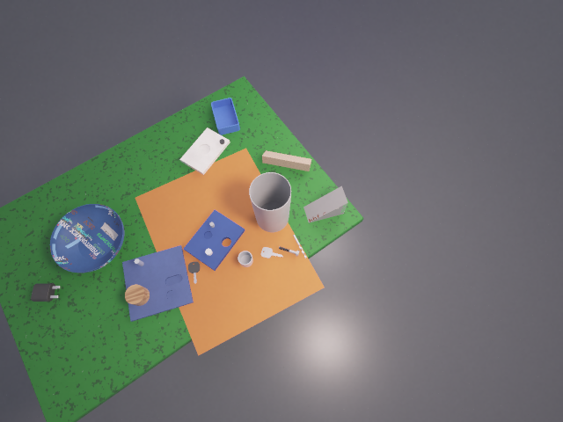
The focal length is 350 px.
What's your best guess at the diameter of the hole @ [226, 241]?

About 2.5 cm.

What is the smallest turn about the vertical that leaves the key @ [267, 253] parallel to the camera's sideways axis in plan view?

About 15°.

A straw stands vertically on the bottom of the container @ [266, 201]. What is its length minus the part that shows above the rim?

About 15.6 cm.

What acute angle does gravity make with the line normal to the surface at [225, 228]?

About 0°.

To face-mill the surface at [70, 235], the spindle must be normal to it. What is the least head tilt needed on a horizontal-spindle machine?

About 54°.

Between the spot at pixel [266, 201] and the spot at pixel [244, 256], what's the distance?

About 15.2 cm.

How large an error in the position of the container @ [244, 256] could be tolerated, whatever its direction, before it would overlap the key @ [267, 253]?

About 2.2 cm.

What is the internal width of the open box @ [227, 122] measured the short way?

About 5.7 cm.

